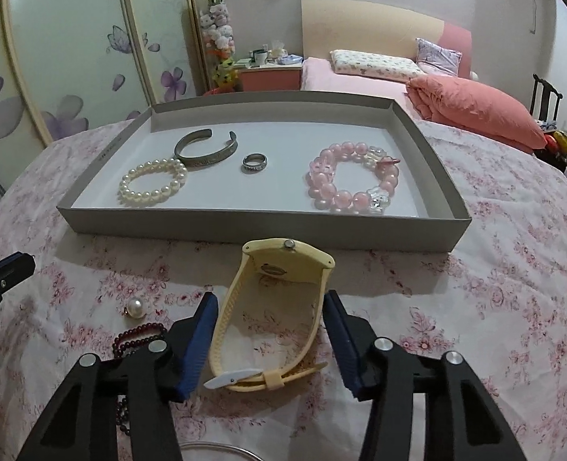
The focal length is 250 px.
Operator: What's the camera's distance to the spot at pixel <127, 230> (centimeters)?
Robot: 16.2 cm
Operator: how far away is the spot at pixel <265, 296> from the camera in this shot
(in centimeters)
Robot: 13.8 cm
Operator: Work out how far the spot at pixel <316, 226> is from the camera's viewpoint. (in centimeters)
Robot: 13.8 cm
